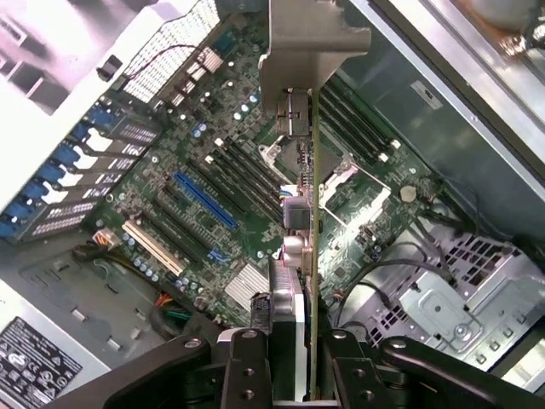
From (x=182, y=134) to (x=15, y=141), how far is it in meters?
0.205

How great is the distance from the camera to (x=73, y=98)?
23.3 centimetres

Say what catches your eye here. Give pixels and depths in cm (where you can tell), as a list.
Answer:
- drive cage [451, 307]: 32.7 cm
- motherboard [255, 170]: 39.0 cm
- gpu [310, 212]

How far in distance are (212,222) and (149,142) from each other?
0.374 ft

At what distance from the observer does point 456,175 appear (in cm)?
35.1

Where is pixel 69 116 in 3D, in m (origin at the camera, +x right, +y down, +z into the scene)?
(-0.142, -0.065, 0.234)

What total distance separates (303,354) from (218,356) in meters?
0.029

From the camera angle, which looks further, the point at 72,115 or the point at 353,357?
the point at 72,115

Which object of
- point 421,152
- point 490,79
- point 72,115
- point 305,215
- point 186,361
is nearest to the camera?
point 186,361

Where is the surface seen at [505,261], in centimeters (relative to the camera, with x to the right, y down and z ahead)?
(23.0, 5.2, 32.7)

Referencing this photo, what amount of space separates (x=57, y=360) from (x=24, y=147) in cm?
16.3

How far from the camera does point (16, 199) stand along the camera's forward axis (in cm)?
26.7

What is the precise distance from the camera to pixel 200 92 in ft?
1.237

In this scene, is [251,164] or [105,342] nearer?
[105,342]

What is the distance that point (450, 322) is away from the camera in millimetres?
328

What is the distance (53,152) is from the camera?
0.785 ft

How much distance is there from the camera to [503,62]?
402 mm

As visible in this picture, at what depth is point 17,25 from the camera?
0.367m
